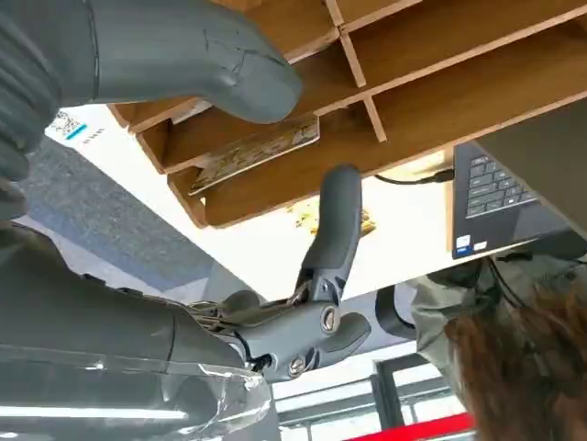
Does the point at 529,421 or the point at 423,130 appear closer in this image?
the point at 423,130

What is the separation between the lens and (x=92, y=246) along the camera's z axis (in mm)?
1705

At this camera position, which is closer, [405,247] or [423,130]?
[423,130]

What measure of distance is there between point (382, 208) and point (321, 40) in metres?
0.297

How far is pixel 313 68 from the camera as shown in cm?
19.3

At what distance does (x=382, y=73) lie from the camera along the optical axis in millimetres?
171

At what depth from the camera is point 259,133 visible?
17.9 cm

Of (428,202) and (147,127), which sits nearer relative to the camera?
(147,127)

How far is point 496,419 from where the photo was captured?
623 mm

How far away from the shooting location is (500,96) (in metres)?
0.176

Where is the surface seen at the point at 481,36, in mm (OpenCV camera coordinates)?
(76, -75, 160)

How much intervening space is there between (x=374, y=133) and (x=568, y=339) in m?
0.623

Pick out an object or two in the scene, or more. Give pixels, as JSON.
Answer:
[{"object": "patterned gold card", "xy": [253, 152]}]

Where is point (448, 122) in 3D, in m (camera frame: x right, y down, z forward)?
(0.071, -0.044, 0.179)

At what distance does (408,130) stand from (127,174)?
0.861 ft

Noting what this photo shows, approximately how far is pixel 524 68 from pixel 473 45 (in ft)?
0.123

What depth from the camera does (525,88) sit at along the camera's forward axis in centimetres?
17.2

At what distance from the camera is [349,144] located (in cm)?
19.6
